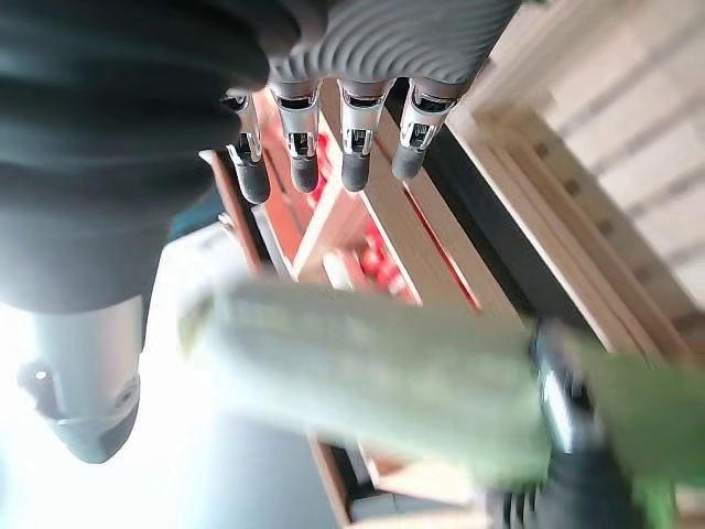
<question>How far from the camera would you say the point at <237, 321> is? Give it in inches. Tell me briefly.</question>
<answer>From where the picture was taken, the point at <237, 321> is about 5.5 inches away.</answer>
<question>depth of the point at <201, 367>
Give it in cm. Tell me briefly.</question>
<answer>From the lens, the point at <201, 367> is about 13.8 centimeters away.</answer>
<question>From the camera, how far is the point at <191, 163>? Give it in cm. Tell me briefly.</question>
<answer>Seen from the camera, the point at <191, 163> lies at a depth of 6.3 centimeters.</answer>
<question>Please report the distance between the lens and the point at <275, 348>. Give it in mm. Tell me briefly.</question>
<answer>The estimated depth of the point at <275, 348> from the camera is 139 millimeters.</answer>
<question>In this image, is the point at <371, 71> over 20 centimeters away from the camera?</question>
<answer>no</answer>
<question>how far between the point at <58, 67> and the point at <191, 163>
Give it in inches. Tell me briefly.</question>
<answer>The distance separating the point at <58, 67> and the point at <191, 163> is roughly 0.9 inches.</answer>
